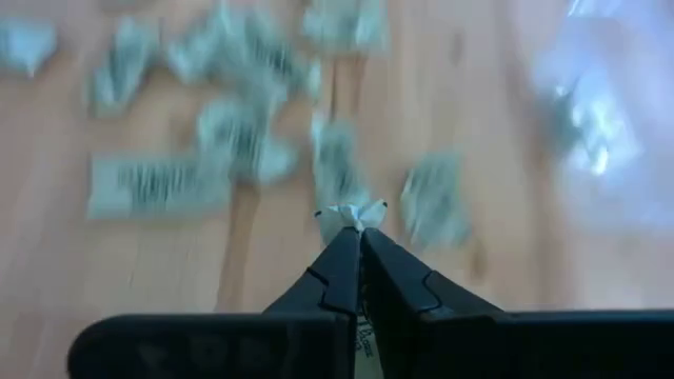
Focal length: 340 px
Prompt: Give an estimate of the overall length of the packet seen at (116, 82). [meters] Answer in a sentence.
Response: Physically, the packet seen at (116, 82) is about 0.05m in length.

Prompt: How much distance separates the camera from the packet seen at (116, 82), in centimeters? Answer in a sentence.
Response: The packet seen at (116, 82) appears at a camera distance of 16cm.

